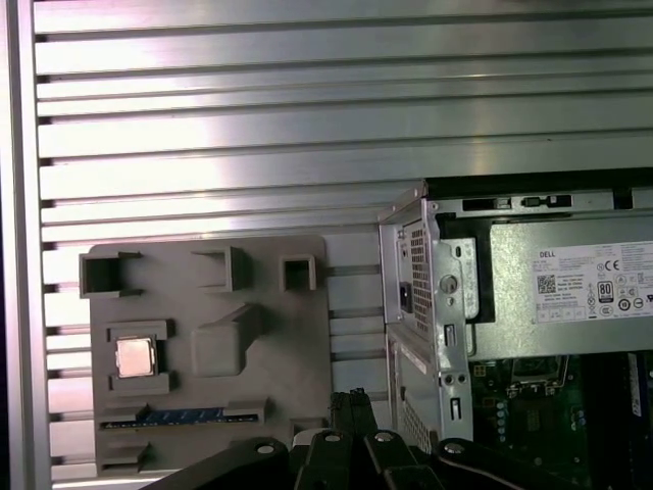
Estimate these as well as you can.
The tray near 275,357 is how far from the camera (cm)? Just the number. 37.3
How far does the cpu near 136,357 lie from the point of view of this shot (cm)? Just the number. 35.6
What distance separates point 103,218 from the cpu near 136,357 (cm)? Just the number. 13.4
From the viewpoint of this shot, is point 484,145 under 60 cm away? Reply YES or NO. YES.
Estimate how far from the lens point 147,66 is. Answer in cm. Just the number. 38.6
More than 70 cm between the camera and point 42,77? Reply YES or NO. NO.
